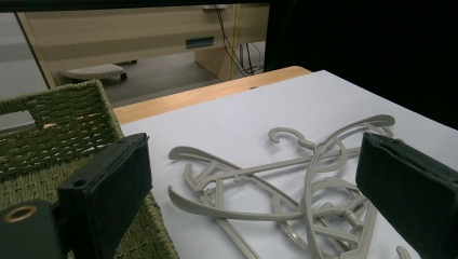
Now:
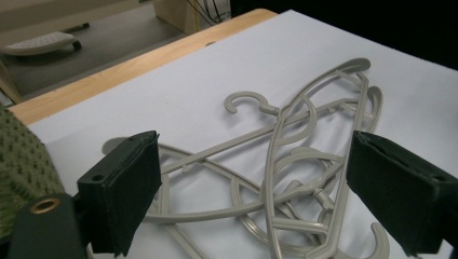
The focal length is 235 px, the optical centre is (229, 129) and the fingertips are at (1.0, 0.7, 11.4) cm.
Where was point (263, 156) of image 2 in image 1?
[299, 180]
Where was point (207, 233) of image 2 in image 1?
[253, 233]
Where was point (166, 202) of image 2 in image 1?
[221, 201]
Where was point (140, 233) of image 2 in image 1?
[195, 224]
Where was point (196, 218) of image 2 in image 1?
[246, 216]
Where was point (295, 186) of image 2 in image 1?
[328, 206]
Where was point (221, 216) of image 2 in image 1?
[266, 219]
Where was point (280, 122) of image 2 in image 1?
[316, 155]
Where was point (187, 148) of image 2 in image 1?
[236, 163]
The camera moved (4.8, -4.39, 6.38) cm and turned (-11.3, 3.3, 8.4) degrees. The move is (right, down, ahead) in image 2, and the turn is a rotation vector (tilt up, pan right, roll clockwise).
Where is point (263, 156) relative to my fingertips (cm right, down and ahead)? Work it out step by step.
In image 1: (299, 180)
Lens distortion: small
Corrected for the turn = (299, 180) rotated by (11.3, -3.3, -8.4) degrees = (286, 123)
Parallax in y = 123 - 156 = -33 px
Pixels from centre = 123 - 129 = -6 px
Depth = (focal length × move down - pixels from centre × move ahead) / parallax = (235 × (-4.39) - (-6) × 6.38) / (-33) = (-1031.65 - (-38.28)) / (-33) = -993.37 / (-33) = 30.1 cm
Right of the camera = (x - centre x) × depth / focal length = (263 - 229) × 30.1 / 235 = 4.4 cm
Down from the camera = (y - centre y) × depth / focal length = (156 - 129) × 30.1 / 235 = 3.5 cm
From the fingertips = (right, down, depth) - fingertips = (4.4, 3.5, 30.1) - (1.0, 0.7, 11.4) = (3.4, 2.8, 18.7) cm
Is that point where the fingertips would close? no
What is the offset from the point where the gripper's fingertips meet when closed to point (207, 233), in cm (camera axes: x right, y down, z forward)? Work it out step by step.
In image 1: (253, 233)
Lens distortion: small
Corrected for the turn = (253, 233) rotated by (11.3, -3.3, -8.4) degrees = (249, 178)
Parallax in y = 178 - 233 = -55 px
Pixels from centre = 178 - 129 = 49 px
Depth = (focal length × move down - pixels from centre × move ahead) / parallax = (235 × (-4.39) - 49 × 6.38) / (-55) = (-1031.65 - 312.62) / (-55) = -1344.27 / (-55) = 24.4 cm
Right of the camera = (x - centre x) × depth / focal length = (207 - 229) × 24.4 / 235 = -2.3 cm
Down from the camera = (y - centre y) × depth / focal length = (233 - 129) × 24.4 / 235 = 10.8 cm
From the fingertips = (right, down, depth) - fingertips = (-2.3, 10.8, 24.4) - (1.0, 0.7, 11.4) = (-3.3, 10.1, 13.0) cm
Is that point where the fingertips would close? no
